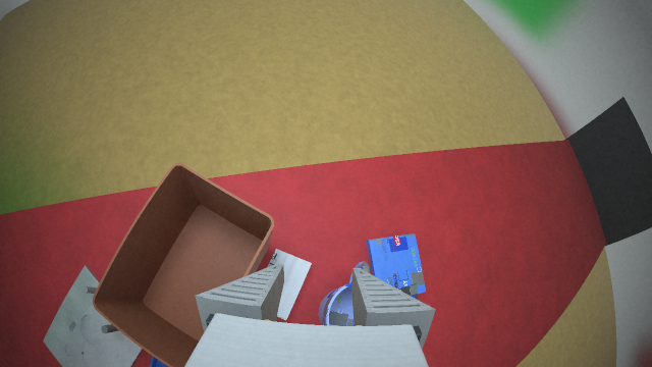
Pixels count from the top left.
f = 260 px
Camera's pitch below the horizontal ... 62 degrees
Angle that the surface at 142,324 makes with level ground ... 90 degrees
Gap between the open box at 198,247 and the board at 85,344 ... 2.5 cm
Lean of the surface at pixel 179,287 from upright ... 90 degrees
